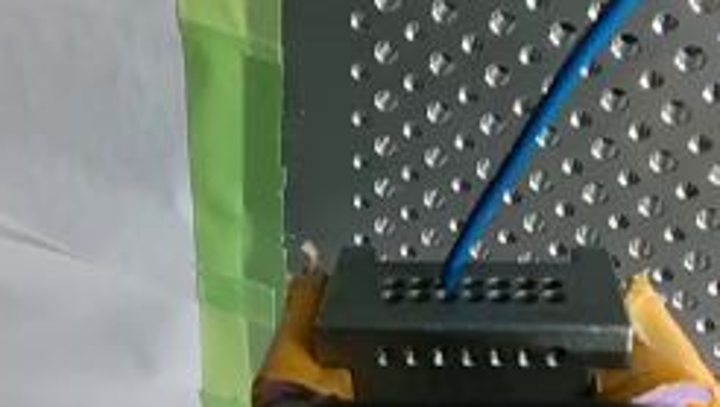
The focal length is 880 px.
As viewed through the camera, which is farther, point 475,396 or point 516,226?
point 516,226

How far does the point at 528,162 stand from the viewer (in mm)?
311

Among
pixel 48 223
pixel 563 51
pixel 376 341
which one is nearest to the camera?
pixel 376 341

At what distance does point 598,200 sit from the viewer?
311 mm

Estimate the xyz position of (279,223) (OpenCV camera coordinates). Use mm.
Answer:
(-34, 9, 378)

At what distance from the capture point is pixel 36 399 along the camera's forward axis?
0.558 metres

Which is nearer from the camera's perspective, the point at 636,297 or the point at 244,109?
the point at 636,297

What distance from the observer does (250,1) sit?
31.4 centimetres

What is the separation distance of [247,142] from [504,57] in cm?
11.7

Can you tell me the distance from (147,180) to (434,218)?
0.433ft

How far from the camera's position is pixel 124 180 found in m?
0.403

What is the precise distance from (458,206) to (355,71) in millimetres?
65

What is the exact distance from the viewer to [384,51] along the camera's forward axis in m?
0.308

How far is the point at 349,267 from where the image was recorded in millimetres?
133

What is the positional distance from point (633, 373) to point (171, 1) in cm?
25.5

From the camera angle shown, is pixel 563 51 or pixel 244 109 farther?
pixel 244 109

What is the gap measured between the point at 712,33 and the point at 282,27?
0.147 metres

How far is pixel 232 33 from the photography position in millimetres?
325

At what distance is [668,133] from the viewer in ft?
0.927

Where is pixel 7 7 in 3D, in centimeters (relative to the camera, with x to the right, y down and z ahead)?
(-14.0, -7.9, 37.1)

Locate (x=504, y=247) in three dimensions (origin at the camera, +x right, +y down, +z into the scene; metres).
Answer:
(0.056, 0.017, 0.340)

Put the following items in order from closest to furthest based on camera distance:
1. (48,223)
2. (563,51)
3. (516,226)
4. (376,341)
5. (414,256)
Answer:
(376,341) → (563,51) → (516,226) → (414,256) → (48,223)

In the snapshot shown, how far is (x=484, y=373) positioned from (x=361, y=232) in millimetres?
244
